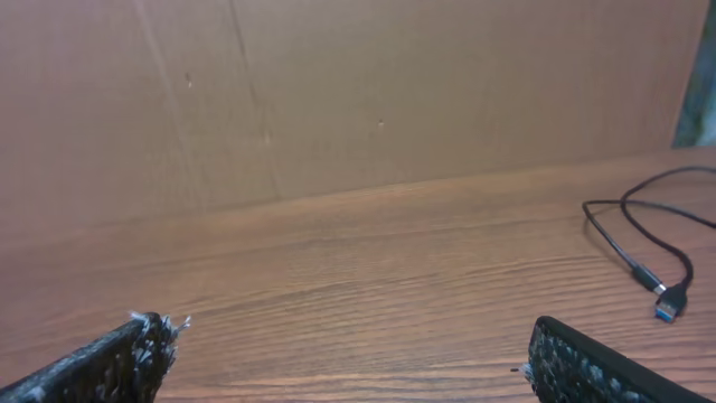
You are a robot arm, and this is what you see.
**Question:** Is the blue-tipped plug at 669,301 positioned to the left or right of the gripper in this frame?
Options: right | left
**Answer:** right

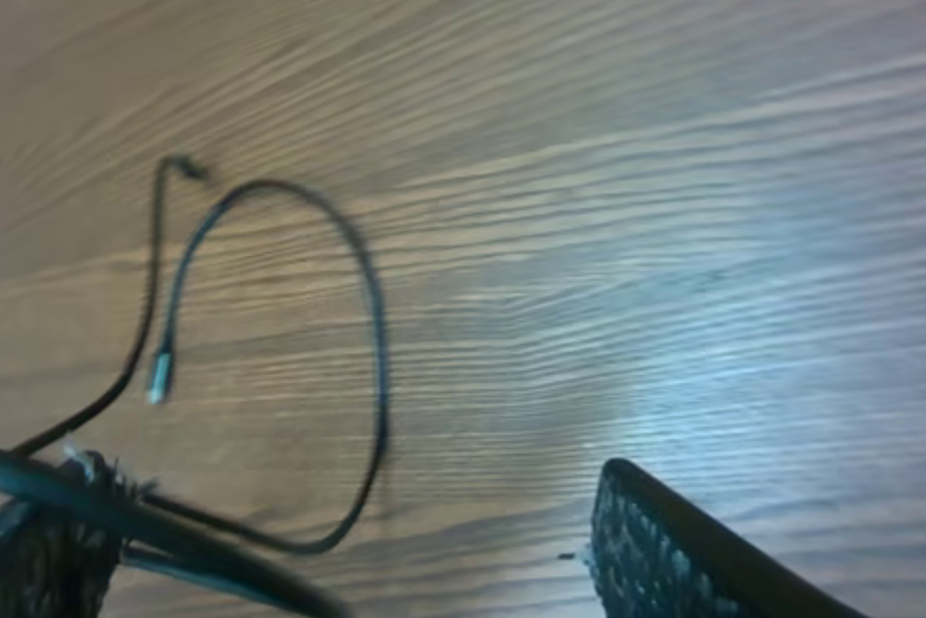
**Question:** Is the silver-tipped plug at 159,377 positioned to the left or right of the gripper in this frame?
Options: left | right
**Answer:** left

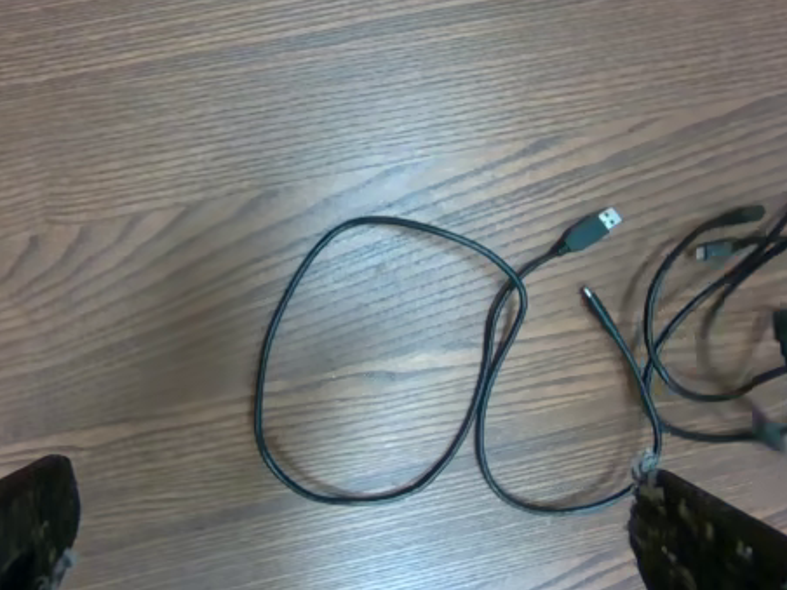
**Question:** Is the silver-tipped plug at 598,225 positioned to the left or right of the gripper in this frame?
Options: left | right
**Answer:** right

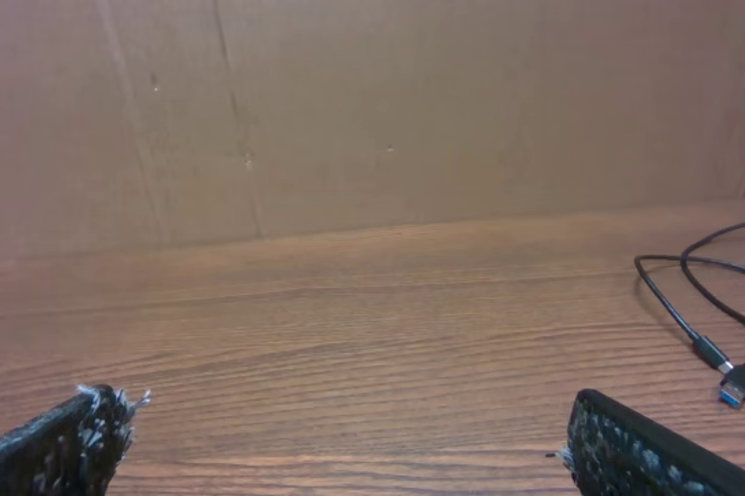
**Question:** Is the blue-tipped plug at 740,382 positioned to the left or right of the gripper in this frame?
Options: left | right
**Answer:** right

